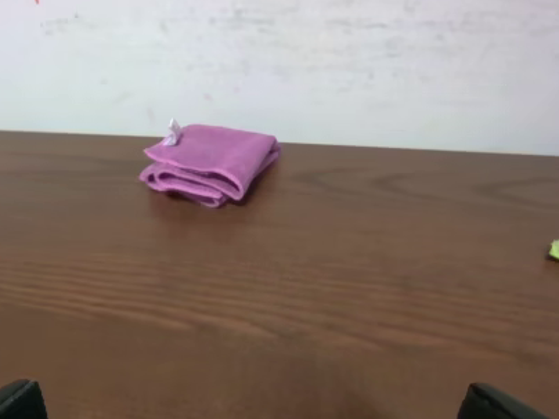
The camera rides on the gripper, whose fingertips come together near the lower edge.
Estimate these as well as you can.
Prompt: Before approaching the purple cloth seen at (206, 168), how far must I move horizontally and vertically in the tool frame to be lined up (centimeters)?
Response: left: 4; down: 6

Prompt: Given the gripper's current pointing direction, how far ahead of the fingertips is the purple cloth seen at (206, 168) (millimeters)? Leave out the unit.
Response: 371

